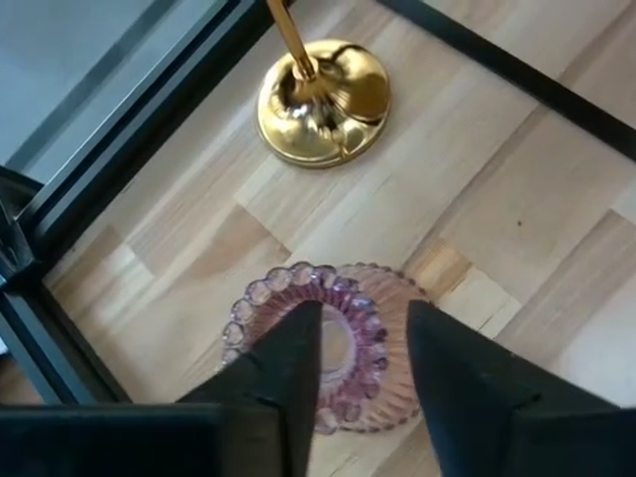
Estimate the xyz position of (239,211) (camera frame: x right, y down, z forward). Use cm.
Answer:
(-3.0, -1.0, 16.5)

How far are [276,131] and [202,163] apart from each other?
0.108ft

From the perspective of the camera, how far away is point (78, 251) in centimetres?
17.9

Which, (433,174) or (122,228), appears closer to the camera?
(433,174)

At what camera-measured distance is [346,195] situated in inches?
6.19

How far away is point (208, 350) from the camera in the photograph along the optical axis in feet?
0.538

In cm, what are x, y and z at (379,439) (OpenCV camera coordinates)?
(2.2, 7.1, 15.0)

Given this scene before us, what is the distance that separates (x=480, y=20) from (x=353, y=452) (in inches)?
6.34

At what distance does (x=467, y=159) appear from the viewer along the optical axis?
14.9cm

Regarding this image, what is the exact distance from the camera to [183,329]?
6.56 inches

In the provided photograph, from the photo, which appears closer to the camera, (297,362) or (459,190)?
(297,362)

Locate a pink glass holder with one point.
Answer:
(330, 341)

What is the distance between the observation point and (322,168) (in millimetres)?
160

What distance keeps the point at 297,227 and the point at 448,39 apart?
0.285 ft

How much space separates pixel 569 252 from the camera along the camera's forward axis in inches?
5.55

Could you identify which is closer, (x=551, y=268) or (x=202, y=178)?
(x=551, y=268)

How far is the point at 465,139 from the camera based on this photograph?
150 mm

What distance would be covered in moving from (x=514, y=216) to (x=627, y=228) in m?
0.036
